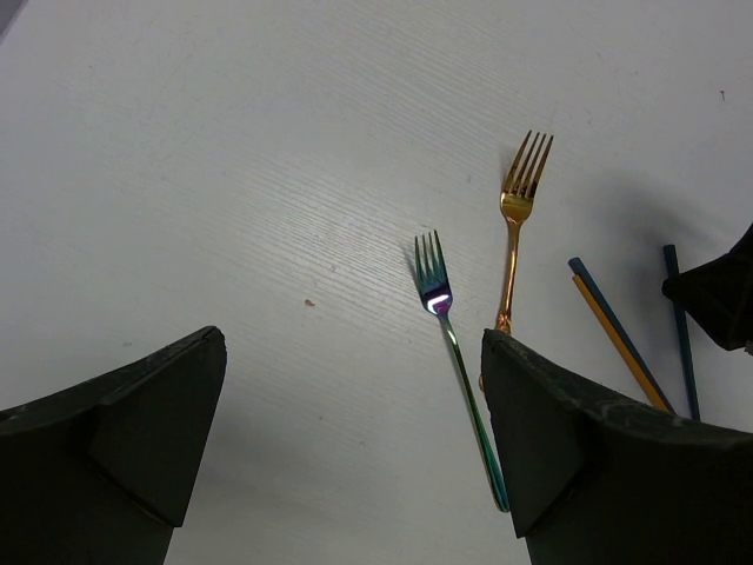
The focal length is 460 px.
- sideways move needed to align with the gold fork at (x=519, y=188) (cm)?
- right 12.1 cm
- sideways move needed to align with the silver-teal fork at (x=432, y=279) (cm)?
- right 5.1 cm
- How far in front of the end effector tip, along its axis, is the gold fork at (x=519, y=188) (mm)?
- 202 mm
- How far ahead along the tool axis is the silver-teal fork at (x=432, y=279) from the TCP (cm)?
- 13.5 cm
